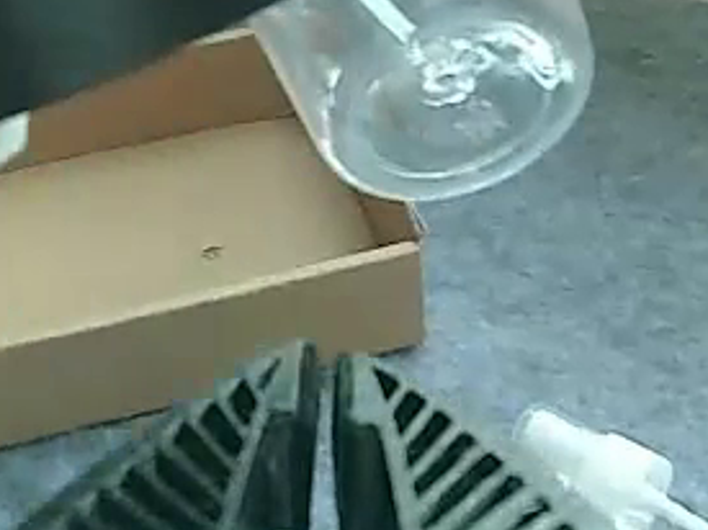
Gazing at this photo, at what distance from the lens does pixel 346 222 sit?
41.9 cm

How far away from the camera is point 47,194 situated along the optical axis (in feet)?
1.462

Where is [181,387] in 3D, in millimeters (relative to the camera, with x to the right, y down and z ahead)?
(-51, 36, 355)

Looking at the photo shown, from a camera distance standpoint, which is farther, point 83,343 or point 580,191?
point 580,191

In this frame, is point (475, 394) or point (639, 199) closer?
point (475, 394)

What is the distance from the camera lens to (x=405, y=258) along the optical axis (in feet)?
1.129

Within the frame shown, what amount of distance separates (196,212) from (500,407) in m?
0.143

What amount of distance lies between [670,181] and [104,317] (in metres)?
0.214

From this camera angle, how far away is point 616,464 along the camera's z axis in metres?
0.309

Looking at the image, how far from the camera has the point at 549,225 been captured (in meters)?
0.413

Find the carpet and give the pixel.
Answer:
(320, 394)

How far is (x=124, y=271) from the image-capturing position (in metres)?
0.410

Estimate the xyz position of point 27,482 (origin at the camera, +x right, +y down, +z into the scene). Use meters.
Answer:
(-0.093, 0.062, 0.346)

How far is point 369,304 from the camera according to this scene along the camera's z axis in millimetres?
352

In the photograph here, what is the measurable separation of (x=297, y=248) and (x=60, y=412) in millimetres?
102

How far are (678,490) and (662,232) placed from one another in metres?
0.110

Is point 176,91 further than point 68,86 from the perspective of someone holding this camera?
Yes

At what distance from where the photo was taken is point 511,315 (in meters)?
0.380
